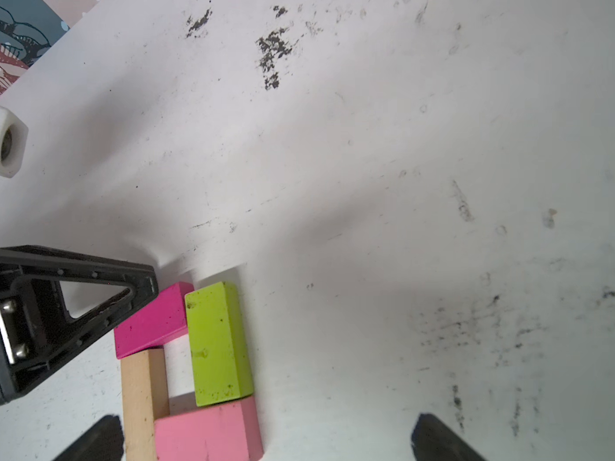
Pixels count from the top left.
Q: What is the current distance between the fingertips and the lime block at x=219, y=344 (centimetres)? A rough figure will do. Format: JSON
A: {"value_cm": 8}
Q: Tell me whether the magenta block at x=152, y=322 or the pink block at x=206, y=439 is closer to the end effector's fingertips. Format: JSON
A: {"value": "pink block"}
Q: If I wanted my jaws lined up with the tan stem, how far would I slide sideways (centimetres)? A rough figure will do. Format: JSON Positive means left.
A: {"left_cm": 8}
